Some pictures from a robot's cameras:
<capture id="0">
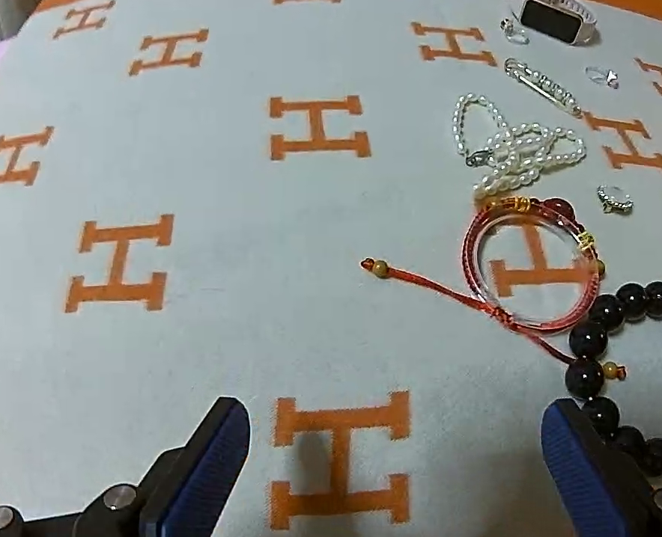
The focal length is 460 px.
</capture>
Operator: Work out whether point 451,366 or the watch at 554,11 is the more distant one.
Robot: the watch at 554,11
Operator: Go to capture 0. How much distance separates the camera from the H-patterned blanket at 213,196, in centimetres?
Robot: ~19.4 cm
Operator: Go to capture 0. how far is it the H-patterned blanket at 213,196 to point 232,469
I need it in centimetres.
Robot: ~12.3 cm
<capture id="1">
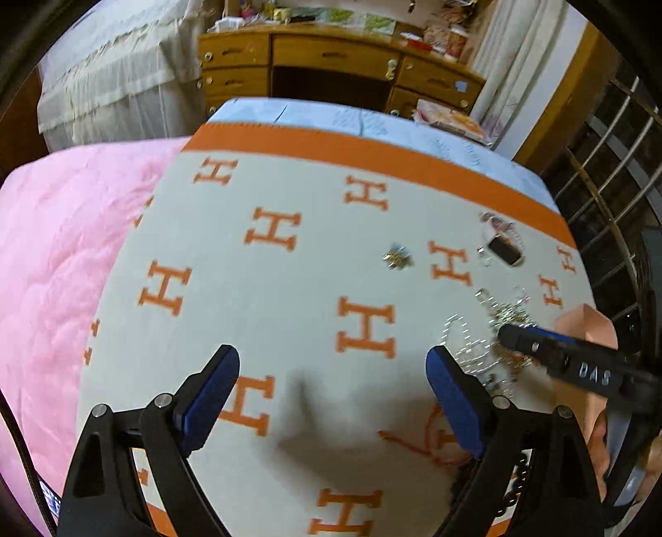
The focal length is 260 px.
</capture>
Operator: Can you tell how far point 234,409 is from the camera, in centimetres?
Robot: ~15.4 cm
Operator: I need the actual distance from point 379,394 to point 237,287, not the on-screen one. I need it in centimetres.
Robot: ~13.7 cm
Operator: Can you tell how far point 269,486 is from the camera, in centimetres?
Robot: ~13.1 cm
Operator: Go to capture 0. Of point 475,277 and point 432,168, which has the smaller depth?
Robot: point 475,277
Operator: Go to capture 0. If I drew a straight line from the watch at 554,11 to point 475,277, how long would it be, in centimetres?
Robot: ~21.6 cm
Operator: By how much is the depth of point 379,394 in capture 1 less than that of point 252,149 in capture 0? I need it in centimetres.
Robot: 3.6 cm
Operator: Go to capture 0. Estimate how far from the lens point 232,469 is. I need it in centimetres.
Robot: ~10.4 cm
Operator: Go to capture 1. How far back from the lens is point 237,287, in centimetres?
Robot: ~19.6 cm
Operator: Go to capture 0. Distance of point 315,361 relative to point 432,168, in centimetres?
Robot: ~10.2 cm
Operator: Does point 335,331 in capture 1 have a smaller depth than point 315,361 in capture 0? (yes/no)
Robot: no
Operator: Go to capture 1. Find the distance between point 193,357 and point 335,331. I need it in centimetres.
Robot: ~11.1 cm
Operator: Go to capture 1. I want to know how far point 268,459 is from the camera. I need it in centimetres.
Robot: ~14.1 cm
